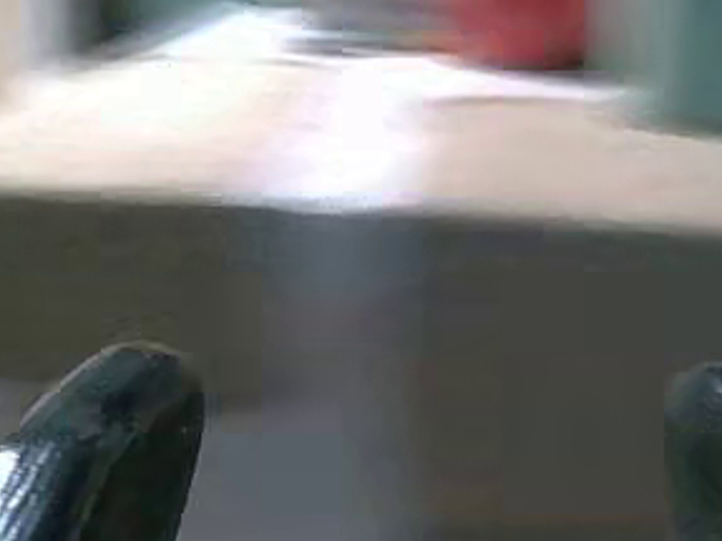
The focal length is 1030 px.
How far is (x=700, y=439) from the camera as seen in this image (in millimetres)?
94

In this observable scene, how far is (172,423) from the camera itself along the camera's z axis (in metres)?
0.089

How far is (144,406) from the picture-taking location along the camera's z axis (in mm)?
82

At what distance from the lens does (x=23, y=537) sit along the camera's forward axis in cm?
6.5

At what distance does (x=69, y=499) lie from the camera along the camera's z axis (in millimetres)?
69

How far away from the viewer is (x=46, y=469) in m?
0.071

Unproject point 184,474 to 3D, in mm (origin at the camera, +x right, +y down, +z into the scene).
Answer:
(-17, 20, 99)

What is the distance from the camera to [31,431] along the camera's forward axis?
0.077 metres

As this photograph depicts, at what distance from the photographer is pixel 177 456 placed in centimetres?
9.2
